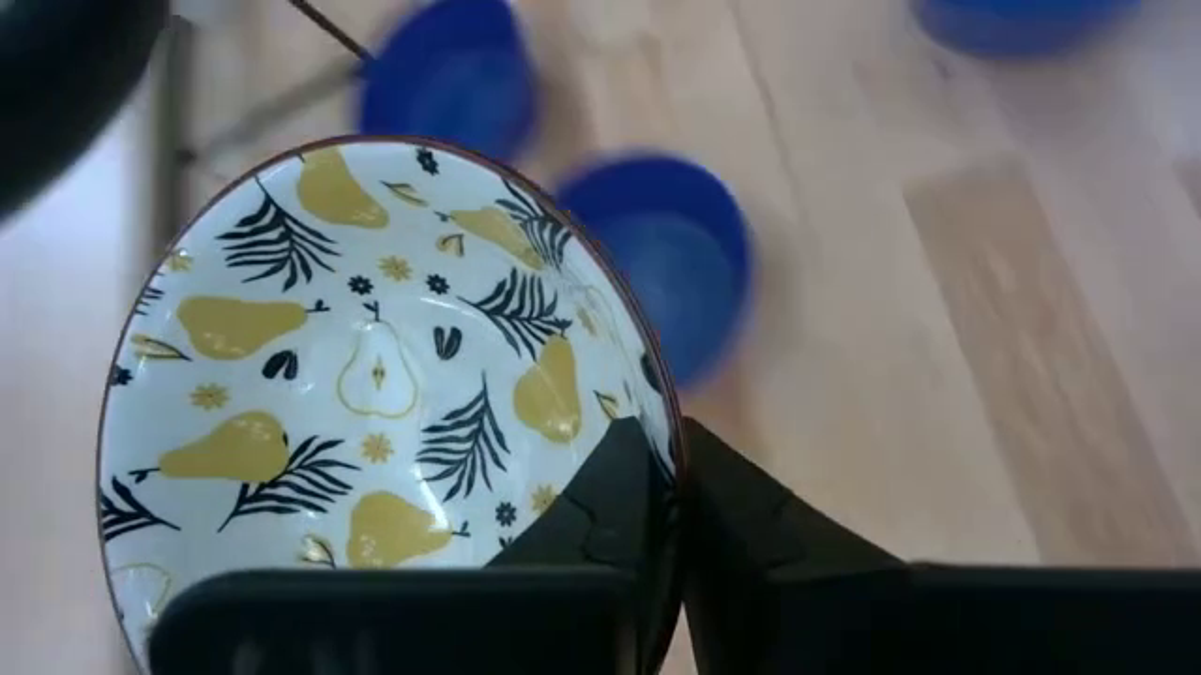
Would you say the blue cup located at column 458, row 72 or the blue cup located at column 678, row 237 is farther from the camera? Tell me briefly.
The blue cup located at column 458, row 72, I'd say.
